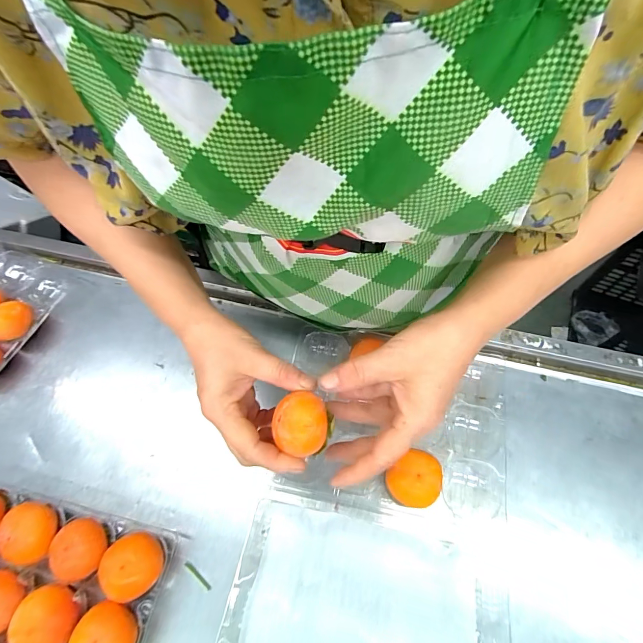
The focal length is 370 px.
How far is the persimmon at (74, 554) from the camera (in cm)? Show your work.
Edges: (78, 517), (78, 582)
Actual size ≈ 6.0 cm
Size in the image = 582 - 517 = 65 px
Distance = focal length · actual size / size in the image = 370 · 6.0 / 65 = 34.2 cm
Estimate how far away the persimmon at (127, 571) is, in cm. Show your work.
Edges: (129, 532), (129, 603)
Actual size ≈ 6.4 cm
Size in the image = 603 - 532 = 71 px
Distance = focal length · actual size / size in the image = 370 · 6.4 / 71 = 33.4 cm
